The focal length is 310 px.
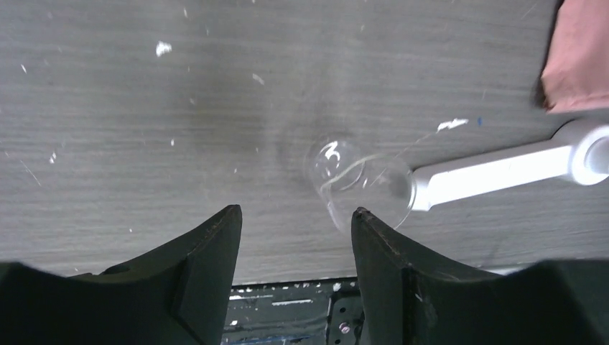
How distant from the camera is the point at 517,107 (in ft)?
0.905

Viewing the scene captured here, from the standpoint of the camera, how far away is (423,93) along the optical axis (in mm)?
252

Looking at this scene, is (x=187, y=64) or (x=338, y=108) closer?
(x=187, y=64)

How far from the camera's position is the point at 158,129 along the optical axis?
0.219 meters

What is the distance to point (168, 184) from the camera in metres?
0.234

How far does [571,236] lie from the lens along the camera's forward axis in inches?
13.75

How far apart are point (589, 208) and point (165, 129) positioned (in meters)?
0.437

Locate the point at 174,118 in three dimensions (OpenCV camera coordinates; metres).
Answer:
(-0.089, -0.041, 0.219)

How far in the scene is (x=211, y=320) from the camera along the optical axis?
100 millimetres

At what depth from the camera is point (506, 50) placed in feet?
0.836

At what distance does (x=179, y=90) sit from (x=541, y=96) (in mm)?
308

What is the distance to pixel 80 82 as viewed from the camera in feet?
0.654

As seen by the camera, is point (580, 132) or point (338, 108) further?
point (580, 132)

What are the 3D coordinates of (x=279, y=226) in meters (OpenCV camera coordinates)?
(-0.018, 0.043, 0.266)

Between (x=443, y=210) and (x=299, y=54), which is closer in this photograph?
(x=299, y=54)

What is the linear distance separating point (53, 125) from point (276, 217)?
0.169 meters

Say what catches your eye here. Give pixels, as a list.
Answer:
- small glass beaker (363, 183)

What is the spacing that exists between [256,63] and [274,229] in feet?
0.438
